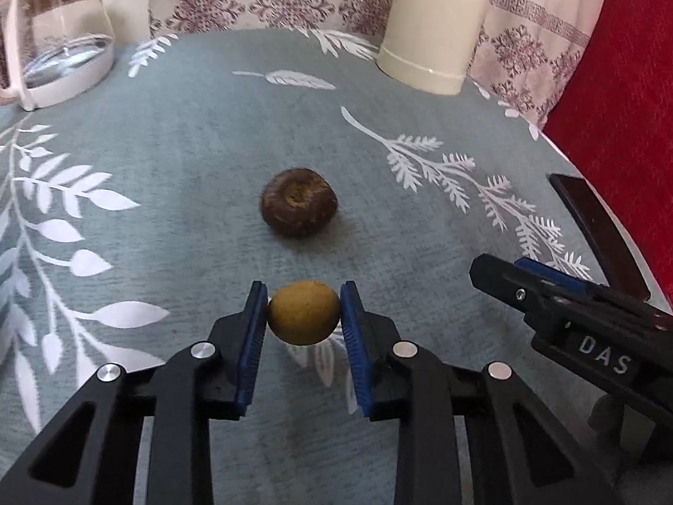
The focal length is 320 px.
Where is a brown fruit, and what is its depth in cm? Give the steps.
Position in the image: (300, 203)
Edge pixels: (272, 228), (323, 178)
Size in pixels = √((323 − 272)² + (228 − 178)²) = 71 px
Real size ≈ 4.1 cm
Distance from the camera = focal length × real size / size in pixels = 320 × 4.1 / 71 = 18.5 cm
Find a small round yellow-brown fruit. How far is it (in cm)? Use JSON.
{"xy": [305, 310], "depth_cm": 11.1}
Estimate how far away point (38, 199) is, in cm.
17.6
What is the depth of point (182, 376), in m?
0.06
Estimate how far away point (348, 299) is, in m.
0.11
